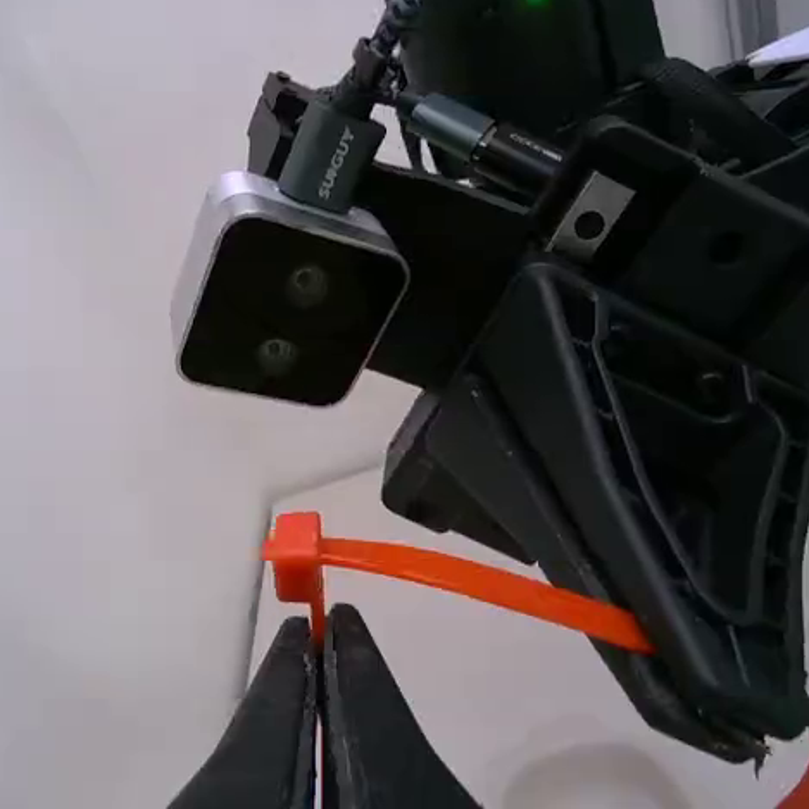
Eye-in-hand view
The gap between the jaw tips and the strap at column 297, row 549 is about 1.0 in.
